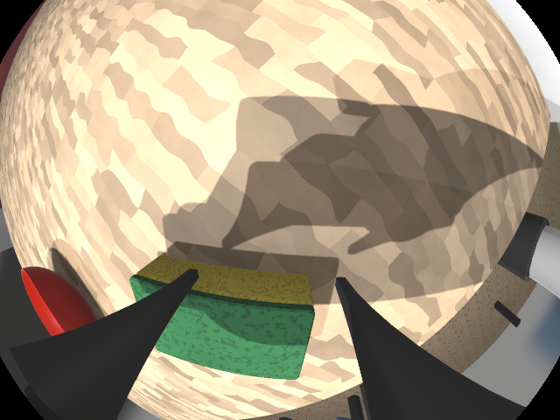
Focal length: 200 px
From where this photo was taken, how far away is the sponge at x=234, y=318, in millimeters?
84 mm or so.
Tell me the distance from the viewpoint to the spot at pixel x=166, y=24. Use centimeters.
Depth: 8.4 cm.
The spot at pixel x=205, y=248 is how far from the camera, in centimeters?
I'd say 11.7 cm.
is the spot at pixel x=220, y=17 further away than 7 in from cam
no
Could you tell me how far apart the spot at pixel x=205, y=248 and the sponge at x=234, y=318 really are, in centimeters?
It comes to 5.0 cm.
